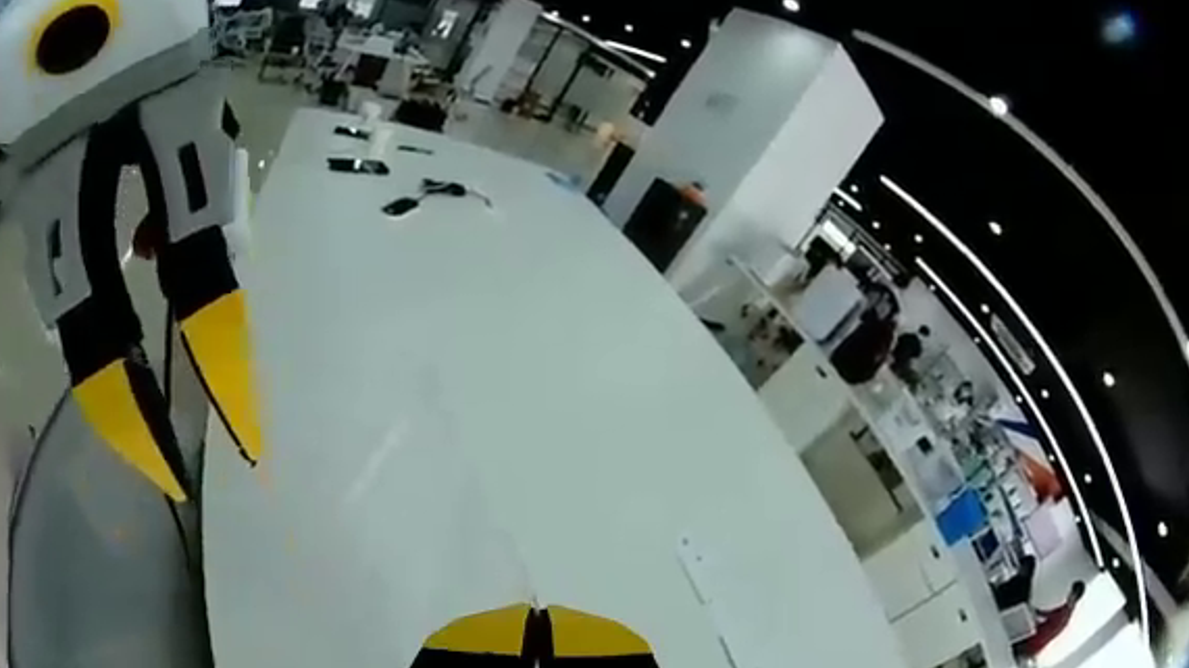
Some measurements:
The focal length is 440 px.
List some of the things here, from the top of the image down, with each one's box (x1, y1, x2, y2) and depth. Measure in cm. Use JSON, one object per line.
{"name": "white pillar", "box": [604, 10, 883, 287], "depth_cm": 207.7}
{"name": "black office chair", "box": [319, 77, 348, 108], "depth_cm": 365.3}
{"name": "black office chair", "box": [394, 98, 448, 133], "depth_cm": 403.0}
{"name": "white cabinet", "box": [758, 345, 852, 454], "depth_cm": 213.9}

